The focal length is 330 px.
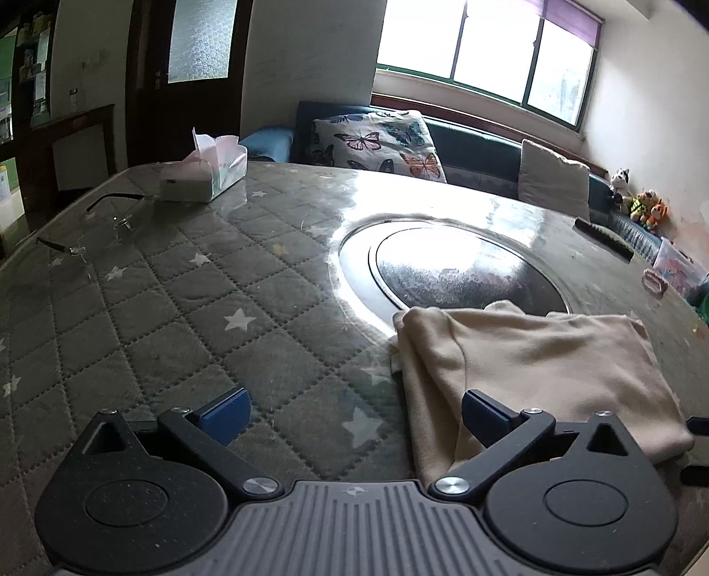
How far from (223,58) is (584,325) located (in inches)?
97.81

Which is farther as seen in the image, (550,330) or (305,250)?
(305,250)

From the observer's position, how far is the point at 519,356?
21.3cm

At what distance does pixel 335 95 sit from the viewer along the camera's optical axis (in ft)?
5.369

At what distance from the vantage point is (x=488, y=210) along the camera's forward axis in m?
0.530

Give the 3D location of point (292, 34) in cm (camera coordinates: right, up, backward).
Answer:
(-37.6, 159.7, -136.8)

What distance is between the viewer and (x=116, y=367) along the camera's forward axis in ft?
0.580

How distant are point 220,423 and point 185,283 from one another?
0.189m

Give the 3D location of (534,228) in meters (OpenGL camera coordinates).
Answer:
(0.311, 0.147, -0.508)

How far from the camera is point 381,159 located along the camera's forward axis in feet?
4.686

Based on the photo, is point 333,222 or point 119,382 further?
point 333,222

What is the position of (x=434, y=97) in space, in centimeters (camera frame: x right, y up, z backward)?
(59.2, 165.7, -210.9)

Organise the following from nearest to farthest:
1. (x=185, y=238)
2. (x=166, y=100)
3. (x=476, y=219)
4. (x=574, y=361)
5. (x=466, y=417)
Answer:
(x=466, y=417) < (x=574, y=361) < (x=185, y=238) < (x=476, y=219) < (x=166, y=100)

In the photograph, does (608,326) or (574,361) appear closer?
(574,361)

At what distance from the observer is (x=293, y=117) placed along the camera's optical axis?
169.0 cm

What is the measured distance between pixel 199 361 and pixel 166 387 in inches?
1.14

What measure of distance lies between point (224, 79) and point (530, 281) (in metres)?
2.189

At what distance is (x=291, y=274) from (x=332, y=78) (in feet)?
6.084

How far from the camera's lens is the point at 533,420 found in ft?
0.281

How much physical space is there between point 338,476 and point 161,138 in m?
2.511

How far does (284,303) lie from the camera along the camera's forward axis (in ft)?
0.835

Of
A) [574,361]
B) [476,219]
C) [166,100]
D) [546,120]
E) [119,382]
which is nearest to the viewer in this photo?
[119,382]

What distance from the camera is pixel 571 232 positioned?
558 mm
